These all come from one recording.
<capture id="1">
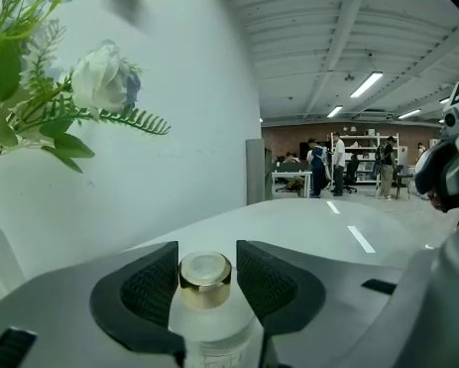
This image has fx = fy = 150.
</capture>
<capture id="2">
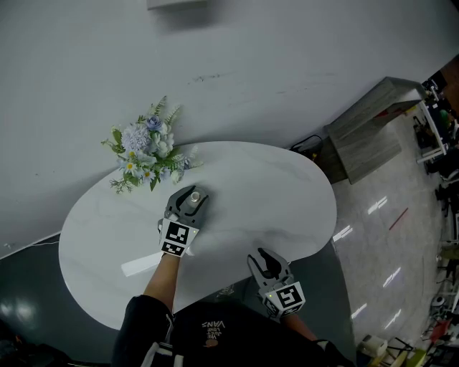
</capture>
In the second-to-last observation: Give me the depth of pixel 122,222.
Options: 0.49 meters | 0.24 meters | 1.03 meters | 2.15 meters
0.24 meters
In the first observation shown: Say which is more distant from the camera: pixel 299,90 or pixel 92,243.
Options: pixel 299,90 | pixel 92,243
pixel 299,90
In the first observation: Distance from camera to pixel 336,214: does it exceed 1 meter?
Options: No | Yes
No
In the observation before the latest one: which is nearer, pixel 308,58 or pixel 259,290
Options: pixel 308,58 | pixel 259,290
pixel 259,290
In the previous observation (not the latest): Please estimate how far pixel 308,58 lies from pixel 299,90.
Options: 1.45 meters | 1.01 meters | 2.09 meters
1.45 meters
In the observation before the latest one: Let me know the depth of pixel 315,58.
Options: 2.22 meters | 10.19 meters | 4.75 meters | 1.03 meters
2.22 meters
